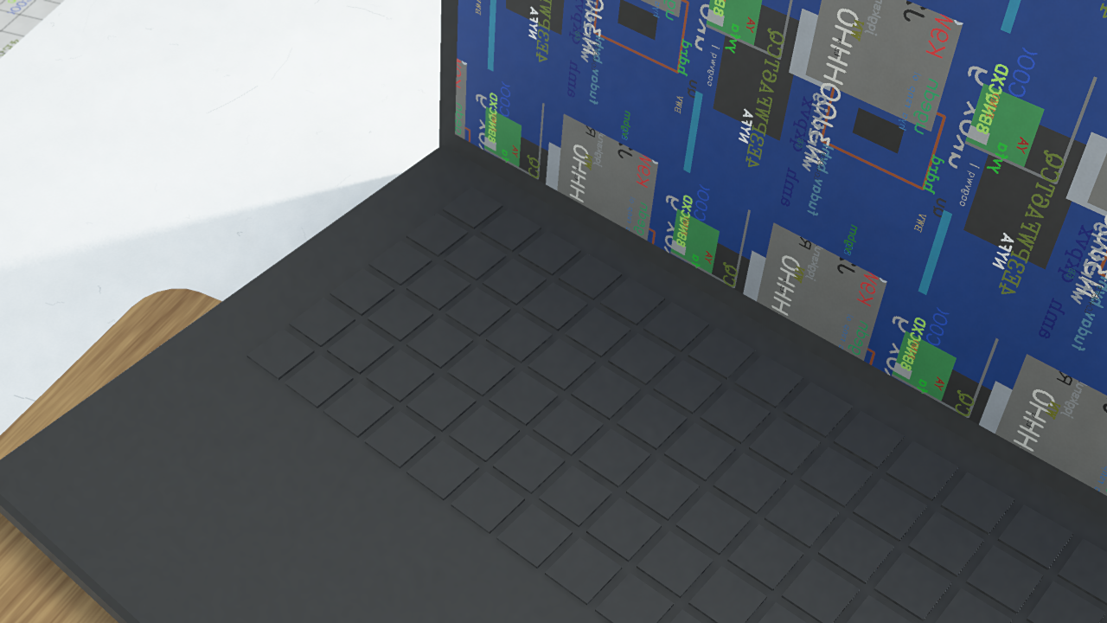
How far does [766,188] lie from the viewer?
43.3cm

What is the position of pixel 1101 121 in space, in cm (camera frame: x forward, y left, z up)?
(34.8, -14.1, 4.9)

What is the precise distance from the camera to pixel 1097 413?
0.390 metres

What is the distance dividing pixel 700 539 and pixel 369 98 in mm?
264

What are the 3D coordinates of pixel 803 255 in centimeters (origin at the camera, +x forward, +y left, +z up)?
(43.6, -8.0, 1.8)

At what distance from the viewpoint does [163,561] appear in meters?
0.402

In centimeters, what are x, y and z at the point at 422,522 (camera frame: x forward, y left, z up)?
(41.0, 4.0, -6.4)

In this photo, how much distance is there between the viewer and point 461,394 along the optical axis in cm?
44.3

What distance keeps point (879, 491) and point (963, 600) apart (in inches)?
1.66

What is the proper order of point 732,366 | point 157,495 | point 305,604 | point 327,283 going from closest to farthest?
point 305,604
point 157,495
point 732,366
point 327,283

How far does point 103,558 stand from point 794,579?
20.4 cm

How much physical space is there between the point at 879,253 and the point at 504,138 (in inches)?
6.15

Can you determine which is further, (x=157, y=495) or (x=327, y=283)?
(x=327, y=283)

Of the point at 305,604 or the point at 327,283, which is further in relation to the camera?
the point at 327,283

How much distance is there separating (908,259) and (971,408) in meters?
0.052

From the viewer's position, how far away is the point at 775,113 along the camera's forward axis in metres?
0.417

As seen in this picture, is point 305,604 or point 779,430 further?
point 779,430

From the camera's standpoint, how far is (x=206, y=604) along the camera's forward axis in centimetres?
39.2

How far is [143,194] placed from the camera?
53.7 centimetres

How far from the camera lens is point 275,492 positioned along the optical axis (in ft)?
1.375

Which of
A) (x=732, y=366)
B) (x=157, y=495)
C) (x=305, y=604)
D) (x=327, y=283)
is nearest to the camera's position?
(x=305, y=604)

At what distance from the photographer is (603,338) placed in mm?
459

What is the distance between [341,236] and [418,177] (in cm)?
4.2
